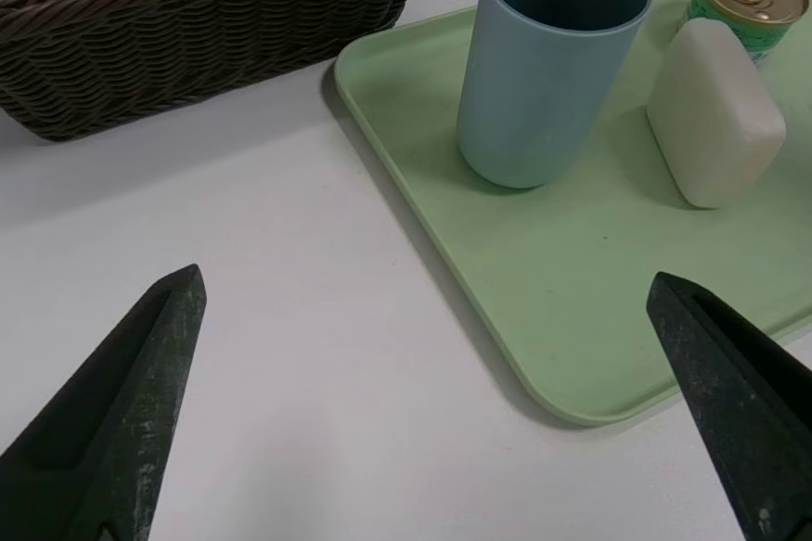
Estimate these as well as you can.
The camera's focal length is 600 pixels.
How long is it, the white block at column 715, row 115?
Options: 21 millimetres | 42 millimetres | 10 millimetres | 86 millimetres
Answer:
86 millimetres
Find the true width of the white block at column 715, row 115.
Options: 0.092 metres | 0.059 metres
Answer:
0.059 metres
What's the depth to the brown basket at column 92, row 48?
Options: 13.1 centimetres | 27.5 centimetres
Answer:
27.5 centimetres
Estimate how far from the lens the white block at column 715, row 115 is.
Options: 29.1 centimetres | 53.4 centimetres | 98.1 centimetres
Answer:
29.1 centimetres
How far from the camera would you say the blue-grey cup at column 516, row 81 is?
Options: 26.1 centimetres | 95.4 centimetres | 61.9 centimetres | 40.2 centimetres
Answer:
26.1 centimetres
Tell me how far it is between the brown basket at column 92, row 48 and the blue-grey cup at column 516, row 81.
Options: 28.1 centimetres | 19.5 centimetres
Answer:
19.5 centimetres
